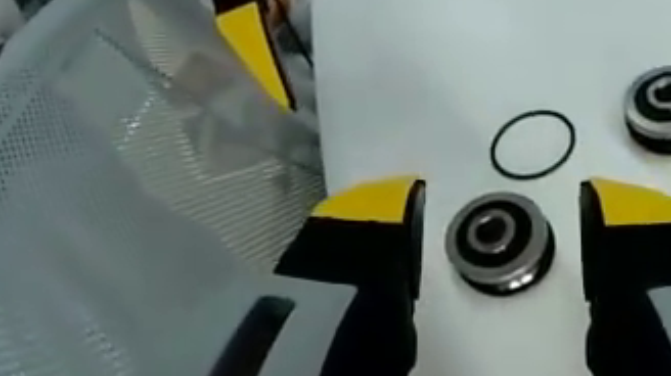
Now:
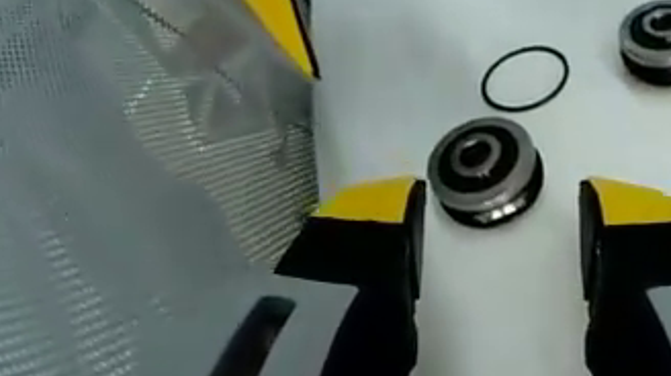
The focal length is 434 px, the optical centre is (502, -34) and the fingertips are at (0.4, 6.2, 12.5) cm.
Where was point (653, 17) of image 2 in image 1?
[657, 87]
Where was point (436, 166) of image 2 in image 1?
[454, 239]
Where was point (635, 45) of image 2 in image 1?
[640, 117]
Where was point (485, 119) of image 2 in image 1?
[498, 193]
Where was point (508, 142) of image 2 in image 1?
[521, 218]
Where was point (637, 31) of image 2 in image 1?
[641, 102]
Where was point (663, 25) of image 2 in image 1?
[667, 96]
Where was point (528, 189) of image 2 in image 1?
[542, 260]
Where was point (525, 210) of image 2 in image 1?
[539, 278]
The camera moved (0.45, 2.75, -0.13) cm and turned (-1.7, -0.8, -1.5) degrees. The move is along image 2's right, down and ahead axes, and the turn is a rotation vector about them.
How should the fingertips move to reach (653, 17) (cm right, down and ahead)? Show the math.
Same point in image 1: (657, 87)
Lens distortion: too large to triangulate
Depth by eye ≈ 18.4 cm
Right of the camera ≈ 6.7 cm
Down from the camera ≈ 2.3 cm
Offset = (right, down, depth) − fingertips = (6.7, 2.3, 18.4) − (0.4, 6.2, 12.5) = (6.3, -3.9, 5.9) cm
Would the fingertips close on that exact spot? no
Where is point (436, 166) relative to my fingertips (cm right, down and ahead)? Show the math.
Same point in image 1: (454, 239)
Lens distortion: too large to triangulate
Depth by eye ≈ 14.9 cm
Right of the camera ≈ -2.5 cm
Down from the camera ≈ 7.5 cm
Offset = (right, down, depth) − fingertips = (-2.5, 7.5, 14.9) − (0.4, 6.2, 12.5) = (-2.9, 1.3, 2.4) cm
Would the fingertips close on that exact spot? no
